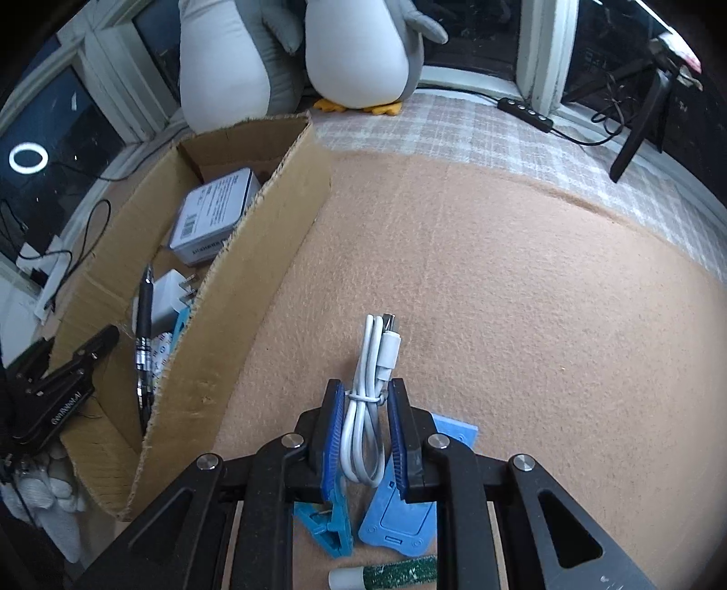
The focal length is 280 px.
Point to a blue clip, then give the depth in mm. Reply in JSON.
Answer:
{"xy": [334, 522], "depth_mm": 108}

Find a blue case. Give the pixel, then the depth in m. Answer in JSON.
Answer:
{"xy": [400, 517], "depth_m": 0.113}

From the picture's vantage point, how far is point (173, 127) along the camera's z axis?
14.89 inches

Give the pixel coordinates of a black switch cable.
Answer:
(527, 111)

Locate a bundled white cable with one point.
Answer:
(370, 390)

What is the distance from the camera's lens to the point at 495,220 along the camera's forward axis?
0.17m

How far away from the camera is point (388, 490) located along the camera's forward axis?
11.8cm

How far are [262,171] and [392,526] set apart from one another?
262 millimetres

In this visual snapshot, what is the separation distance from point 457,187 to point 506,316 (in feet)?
0.35

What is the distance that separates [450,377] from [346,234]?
0.372ft

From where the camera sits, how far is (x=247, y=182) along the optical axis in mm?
178

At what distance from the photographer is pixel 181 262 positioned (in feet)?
0.65

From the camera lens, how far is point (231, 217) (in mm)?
163

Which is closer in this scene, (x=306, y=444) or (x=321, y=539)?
(x=306, y=444)

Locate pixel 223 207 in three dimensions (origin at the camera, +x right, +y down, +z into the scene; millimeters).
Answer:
(-100, -77, 170)

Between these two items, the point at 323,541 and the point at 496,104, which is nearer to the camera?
the point at 323,541

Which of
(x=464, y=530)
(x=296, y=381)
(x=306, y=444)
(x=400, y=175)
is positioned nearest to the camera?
(x=464, y=530)

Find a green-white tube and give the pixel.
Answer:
[385, 576]

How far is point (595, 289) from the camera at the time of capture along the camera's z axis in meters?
0.14

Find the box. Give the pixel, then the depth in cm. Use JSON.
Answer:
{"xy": [255, 290], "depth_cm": 14.3}

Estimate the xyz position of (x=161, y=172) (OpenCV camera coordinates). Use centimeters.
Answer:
(-19.1, -13.5, 18.7)

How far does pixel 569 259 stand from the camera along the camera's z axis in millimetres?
155
